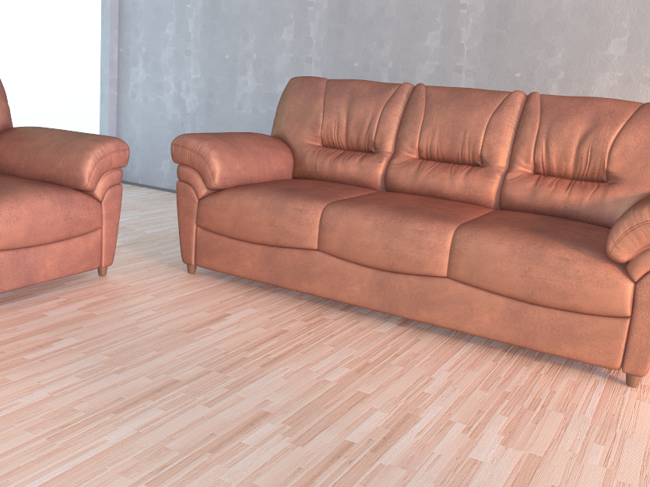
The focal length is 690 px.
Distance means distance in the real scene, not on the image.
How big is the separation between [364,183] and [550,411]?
1558 mm

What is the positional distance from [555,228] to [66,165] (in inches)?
78.9

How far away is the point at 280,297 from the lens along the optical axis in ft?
9.88

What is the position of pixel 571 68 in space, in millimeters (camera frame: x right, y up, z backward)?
(1383, 981, -3919)

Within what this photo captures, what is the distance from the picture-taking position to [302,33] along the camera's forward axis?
15.4 feet

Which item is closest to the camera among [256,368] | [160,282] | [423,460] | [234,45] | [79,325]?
[423,460]

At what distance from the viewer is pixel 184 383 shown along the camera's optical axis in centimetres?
208

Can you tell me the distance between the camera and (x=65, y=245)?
111 inches

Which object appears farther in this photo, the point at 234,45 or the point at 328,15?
the point at 234,45

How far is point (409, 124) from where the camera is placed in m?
3.34

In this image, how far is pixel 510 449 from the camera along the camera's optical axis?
1.88 m

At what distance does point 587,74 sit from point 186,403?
3014 millimetres

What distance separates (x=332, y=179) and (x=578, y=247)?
1.37 metres

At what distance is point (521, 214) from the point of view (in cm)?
292

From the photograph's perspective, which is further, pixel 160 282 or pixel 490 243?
pixel 160 282

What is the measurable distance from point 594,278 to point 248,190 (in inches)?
57.4

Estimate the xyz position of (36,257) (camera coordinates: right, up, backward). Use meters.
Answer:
(-1.14, -0.05, -2.70)

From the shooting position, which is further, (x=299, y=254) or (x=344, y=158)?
(x=344, y=158)

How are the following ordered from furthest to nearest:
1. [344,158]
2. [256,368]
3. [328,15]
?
[328,15] → [344,158] → [256,368]

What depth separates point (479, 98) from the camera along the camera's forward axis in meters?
3.25

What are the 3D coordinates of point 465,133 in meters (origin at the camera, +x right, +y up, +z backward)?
(0.65, 0.51, -3.21)

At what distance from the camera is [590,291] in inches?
92.6

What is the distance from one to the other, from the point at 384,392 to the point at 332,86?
1945 millimetres
